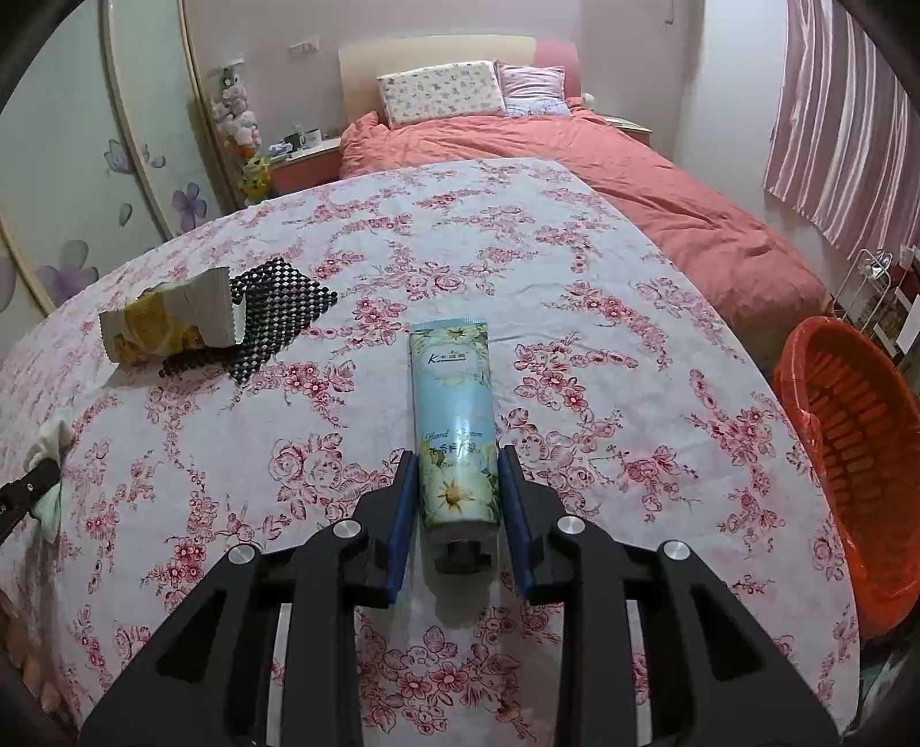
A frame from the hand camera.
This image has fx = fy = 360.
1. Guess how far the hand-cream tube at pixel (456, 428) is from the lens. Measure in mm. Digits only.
118
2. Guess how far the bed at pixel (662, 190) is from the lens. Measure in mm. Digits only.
932
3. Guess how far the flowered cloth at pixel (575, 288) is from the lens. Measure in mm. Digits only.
193
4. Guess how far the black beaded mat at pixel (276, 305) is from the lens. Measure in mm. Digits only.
193
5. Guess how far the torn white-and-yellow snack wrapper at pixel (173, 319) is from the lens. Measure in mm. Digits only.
157
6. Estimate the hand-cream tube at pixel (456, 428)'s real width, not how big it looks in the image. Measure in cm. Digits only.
2.8
